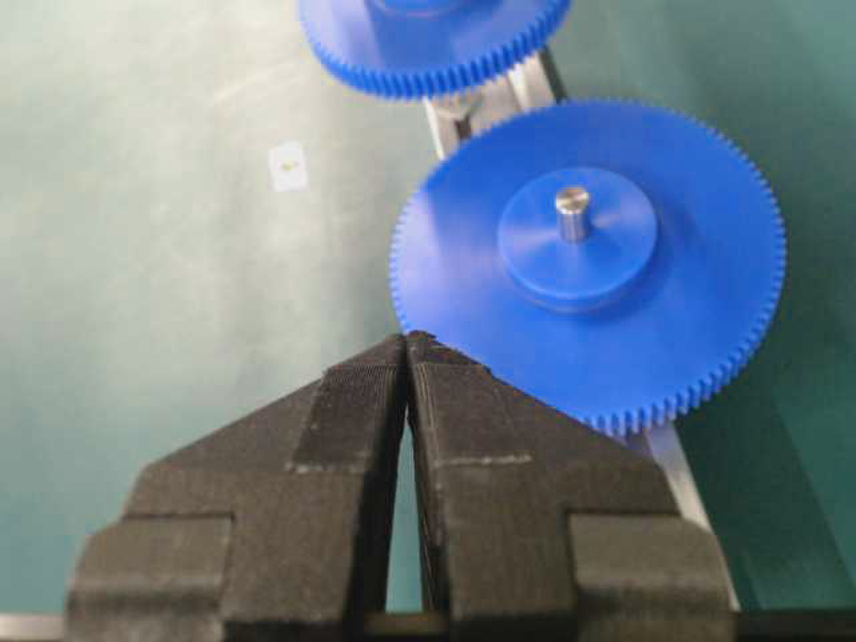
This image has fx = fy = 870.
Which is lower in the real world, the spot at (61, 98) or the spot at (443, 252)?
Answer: The spot at (61, 98) is lower.
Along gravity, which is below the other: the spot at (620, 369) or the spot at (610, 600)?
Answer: It's the spot at (620, 369).
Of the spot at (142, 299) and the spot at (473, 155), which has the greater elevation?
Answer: The spot at (473, 155) is higher.
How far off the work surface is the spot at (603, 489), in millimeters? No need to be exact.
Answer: Its height is 259 millimetres.
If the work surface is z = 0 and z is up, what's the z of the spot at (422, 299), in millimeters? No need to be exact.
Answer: It's 52 millimetres up.
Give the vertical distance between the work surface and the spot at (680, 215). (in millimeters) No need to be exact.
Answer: It's 52 millimetres up.
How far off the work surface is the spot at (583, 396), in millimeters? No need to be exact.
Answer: Its height is 49 millimetres.
